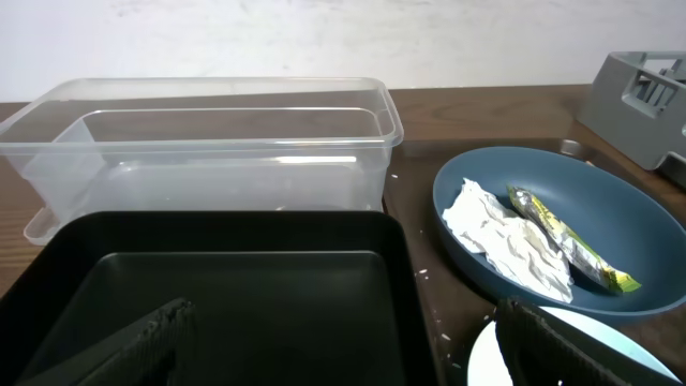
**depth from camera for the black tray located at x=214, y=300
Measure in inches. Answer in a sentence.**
In camera coordinates, the black tray located at x=214, y=300 has a depth of 11 inches.

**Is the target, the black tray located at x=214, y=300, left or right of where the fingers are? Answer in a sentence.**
Compared with the jaws, the black tray located at x=214, y=300 is off to the left.

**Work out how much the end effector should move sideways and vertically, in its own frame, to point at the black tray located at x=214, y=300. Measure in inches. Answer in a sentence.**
In the gripper's frame, pointing the fingers straight at the black tray located at x=214, y=300 calls for a shift of 4 inches to the left and 5 inches down.

